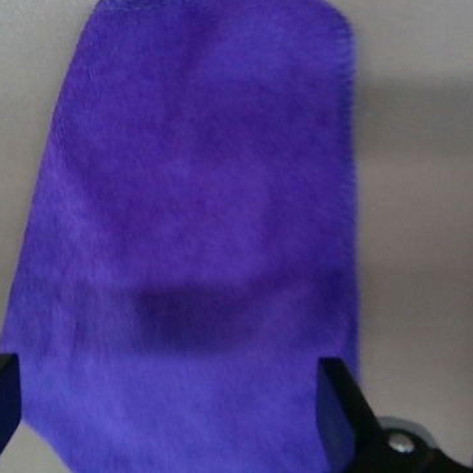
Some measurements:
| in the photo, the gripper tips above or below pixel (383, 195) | below |
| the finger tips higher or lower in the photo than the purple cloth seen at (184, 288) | lower |
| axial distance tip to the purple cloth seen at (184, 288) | 55 millimetres |
